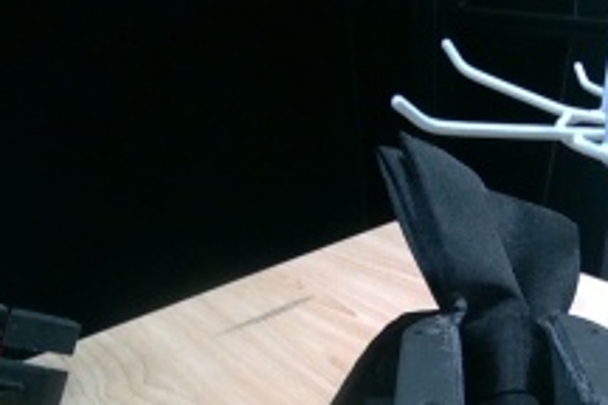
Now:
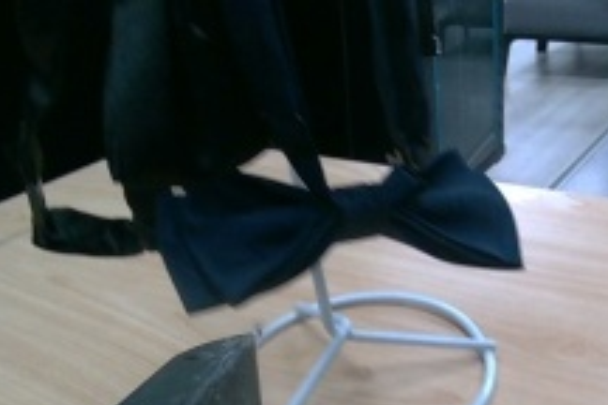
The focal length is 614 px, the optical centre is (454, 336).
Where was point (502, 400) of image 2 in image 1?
out of view
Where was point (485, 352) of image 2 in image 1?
out of view
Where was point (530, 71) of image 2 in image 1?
out of view
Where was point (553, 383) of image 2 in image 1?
out of view
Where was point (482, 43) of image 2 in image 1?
out of view
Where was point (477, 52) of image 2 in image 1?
out of view
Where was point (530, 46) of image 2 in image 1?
out of view
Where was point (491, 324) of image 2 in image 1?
out of view
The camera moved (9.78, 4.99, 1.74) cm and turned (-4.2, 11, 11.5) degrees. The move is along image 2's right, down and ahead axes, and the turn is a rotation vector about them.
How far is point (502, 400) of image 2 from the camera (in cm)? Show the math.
In image 1: out of view, so can't triangulate
Depth by eye: about 29.0 cm
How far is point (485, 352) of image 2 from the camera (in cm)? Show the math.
In image 1: out of view, so can't triangulate
Depth by eye: about 31.2 cm
